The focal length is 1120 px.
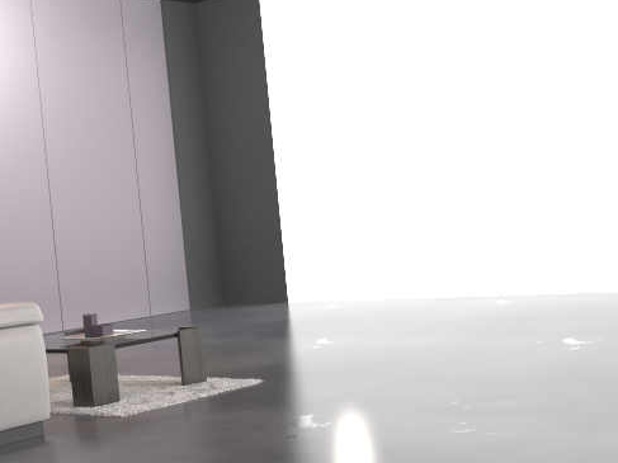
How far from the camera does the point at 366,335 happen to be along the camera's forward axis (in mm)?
7047

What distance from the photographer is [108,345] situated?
200 inches

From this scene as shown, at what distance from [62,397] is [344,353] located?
161 cm

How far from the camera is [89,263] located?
9.93m

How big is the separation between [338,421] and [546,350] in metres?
1.76

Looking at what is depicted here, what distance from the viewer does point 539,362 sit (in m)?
5.20

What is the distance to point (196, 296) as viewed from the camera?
10896 millimetres

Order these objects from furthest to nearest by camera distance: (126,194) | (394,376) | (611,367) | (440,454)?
(126,194), (394,376), (611,367), (440,454)

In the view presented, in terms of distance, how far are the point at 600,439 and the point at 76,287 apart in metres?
7.00

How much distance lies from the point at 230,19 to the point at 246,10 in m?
0.23

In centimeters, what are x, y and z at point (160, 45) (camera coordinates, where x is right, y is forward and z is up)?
(-142, 1073, 178)

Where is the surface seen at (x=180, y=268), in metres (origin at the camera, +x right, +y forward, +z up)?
(-1.23, 10.74, -0.35)

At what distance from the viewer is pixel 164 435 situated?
4213 millimetres

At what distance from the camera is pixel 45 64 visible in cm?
970

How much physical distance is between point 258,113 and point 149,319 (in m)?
2.21

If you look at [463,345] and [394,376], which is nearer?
[394,376]

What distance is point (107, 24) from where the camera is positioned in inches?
404

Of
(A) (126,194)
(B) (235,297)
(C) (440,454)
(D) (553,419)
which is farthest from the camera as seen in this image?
(B) (235,297)

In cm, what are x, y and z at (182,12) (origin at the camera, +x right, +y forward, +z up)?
(-124, 1100, 215)

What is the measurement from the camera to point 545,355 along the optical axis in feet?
17.7

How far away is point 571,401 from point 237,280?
7093mm

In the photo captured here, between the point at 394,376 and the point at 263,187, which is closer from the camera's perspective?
the point at 394,376

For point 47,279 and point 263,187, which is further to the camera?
point 263,187
